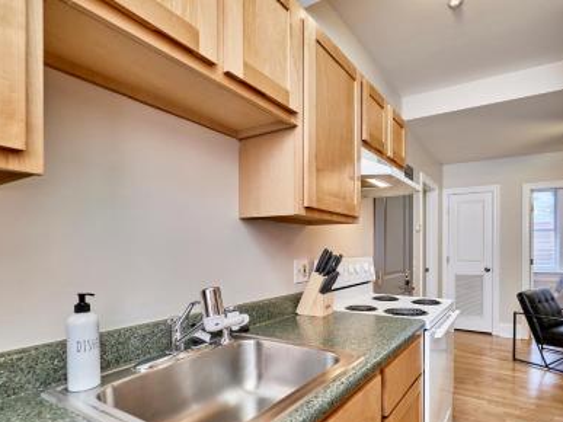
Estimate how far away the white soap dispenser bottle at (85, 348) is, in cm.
76.9
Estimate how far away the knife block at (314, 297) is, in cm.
160.3
